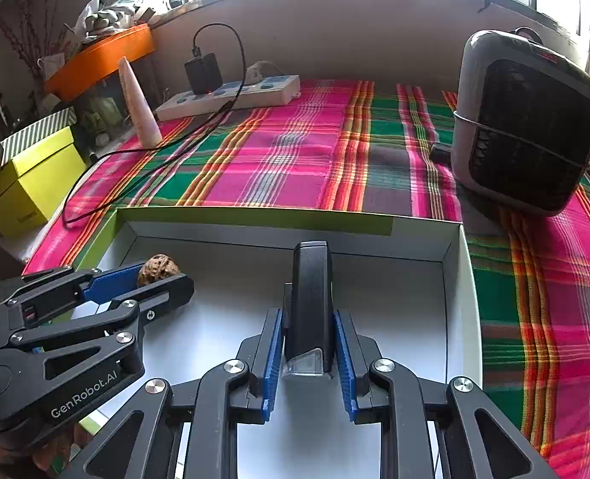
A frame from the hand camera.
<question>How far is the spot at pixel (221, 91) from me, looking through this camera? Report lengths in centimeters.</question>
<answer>35.1 cm</answer>
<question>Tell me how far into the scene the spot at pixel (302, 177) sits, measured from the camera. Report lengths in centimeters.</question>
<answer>21.2 cm</answer>
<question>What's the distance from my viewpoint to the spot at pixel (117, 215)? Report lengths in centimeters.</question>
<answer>17.7 cm</answer>
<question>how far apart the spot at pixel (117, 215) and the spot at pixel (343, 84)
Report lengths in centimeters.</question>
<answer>36.9 cm</answer>
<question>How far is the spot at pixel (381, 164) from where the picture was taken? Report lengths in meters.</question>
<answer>0.209 m</answer>
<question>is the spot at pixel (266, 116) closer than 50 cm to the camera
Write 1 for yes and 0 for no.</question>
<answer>1</answer>
